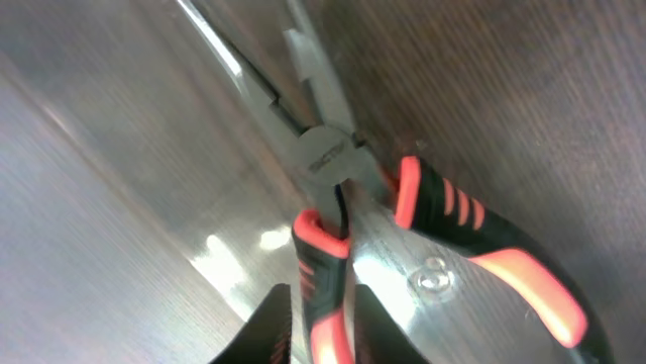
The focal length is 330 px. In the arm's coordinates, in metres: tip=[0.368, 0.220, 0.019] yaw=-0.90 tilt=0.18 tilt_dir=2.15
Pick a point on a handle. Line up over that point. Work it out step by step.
Handle: at (445, 215)
Where the gripper would land: (319, 301)
Offset right in the image ≈ 0.031 m
Offset up in the image ≈ 0.029 m
Image right, in the arm's axes = (cos(yaw), sin(yaw)) = (cos(-0.90), sin(-0.90)) = (0.622, -0.783)
Image up, in the arm's axes = (-sin(yaw), cos(yaw)) = (0.783, 0.622)
Move = offset right · image right + offset up · image up = 0.031 · (0.622, -0.783) + 0.029 · (0.783, 0.622) = (0.042, -0.006) m
Target = tip + move = (0.368, 0.220) + (0.042, -0.006) = (0.410, 0.214) m
Length of the move = √(0.042² + (-0.006)²) = 0.042 m
Lined up before moving (within 0.02 m)? 0.042 ≥ 0.02, so no
